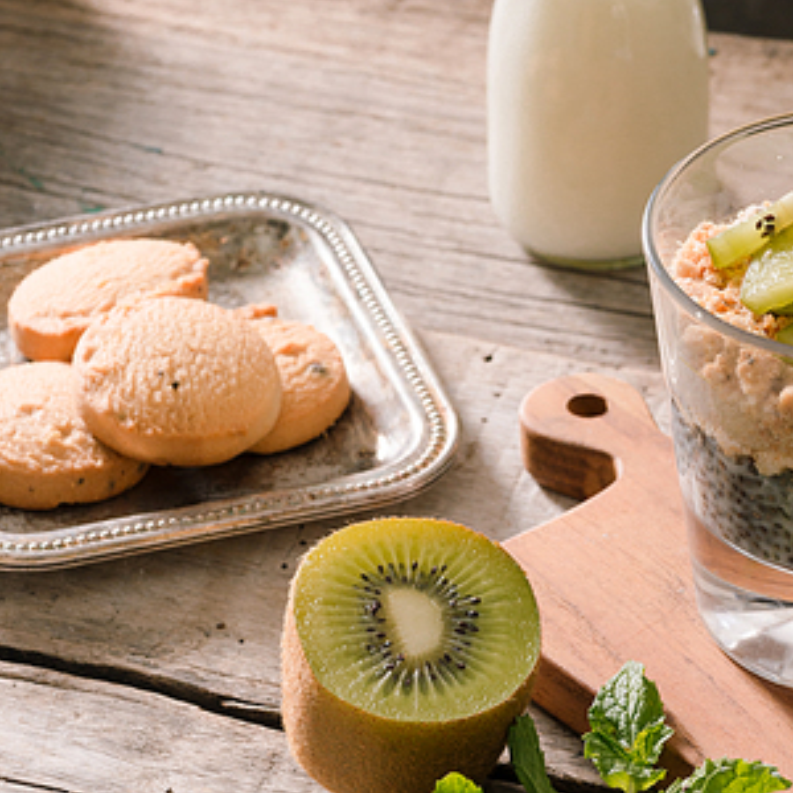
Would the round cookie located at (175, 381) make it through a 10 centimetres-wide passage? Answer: Yes.
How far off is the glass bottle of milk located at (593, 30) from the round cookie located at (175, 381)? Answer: 14.8 centimetres.
